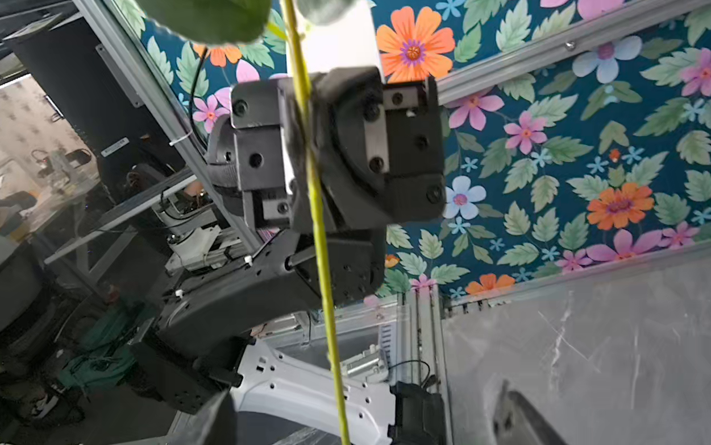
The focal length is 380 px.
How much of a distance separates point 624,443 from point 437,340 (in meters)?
0.30

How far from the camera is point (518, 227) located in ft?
2.35

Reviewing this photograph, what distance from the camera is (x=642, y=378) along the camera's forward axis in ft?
1.78

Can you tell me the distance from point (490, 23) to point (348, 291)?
41.6 centimetres

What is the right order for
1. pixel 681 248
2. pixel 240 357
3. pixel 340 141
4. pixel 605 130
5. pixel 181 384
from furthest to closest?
1. pixel 681 248
2. pixel 605 130
3. pixel 240 357
4. pixel 181 384
5. pixel 340 141

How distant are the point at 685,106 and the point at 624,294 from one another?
0.29 meters

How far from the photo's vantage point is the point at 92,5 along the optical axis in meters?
0.53

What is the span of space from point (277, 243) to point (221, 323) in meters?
0.10

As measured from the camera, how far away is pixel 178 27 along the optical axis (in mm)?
101

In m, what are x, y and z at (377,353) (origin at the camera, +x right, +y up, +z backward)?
(0.044, -0.231, -0.750)

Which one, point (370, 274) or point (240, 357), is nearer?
point (370, 274)

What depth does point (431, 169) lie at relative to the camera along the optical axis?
0.609 feet

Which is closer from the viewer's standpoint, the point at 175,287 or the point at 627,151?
the point at 175,287

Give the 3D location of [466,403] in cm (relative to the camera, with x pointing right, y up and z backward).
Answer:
(17.5, -26.4, -62.1)

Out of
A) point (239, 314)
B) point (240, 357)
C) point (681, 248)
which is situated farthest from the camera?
point (681, 248)

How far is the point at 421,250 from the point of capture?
0.77 m

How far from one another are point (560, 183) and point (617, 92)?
0.513ft

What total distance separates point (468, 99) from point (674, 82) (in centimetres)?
29.0

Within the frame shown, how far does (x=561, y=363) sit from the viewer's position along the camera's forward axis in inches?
23.76

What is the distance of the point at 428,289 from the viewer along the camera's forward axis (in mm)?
825

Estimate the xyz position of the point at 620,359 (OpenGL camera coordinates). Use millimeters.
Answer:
(386, -185, -570)

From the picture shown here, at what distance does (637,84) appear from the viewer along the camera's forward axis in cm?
55.0

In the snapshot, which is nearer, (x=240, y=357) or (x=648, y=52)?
(x=240, y=357)
